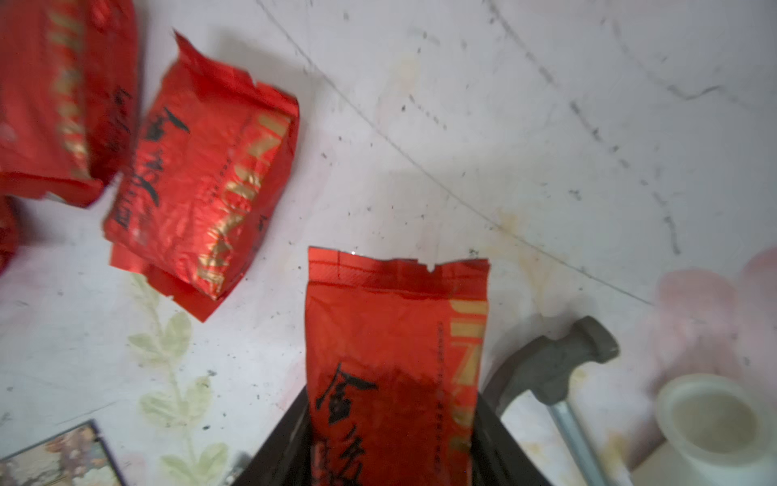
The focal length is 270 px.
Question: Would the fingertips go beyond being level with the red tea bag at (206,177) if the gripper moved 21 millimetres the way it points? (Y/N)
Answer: N.

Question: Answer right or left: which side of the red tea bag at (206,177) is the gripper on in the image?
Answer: Right.

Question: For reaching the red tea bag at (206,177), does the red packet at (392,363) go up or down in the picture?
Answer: Up.

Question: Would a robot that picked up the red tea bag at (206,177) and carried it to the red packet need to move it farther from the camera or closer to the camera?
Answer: Closer.

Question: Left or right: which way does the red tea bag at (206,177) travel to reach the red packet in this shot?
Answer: Right.

